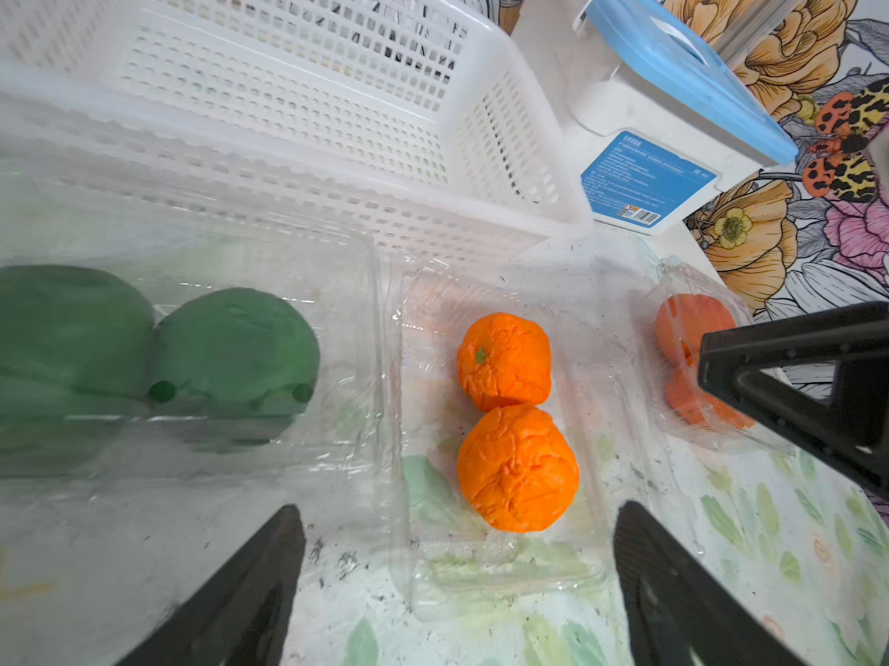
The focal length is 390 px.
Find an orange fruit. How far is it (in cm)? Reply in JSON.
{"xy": [517, 461], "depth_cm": 20.8}
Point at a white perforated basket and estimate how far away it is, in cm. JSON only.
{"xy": [382, 92], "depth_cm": 39.2}
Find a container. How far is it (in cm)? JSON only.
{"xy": [668, 131], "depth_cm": 39.3}
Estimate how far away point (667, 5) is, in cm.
57.3
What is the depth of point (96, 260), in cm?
20.2
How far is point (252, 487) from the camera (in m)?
0.188
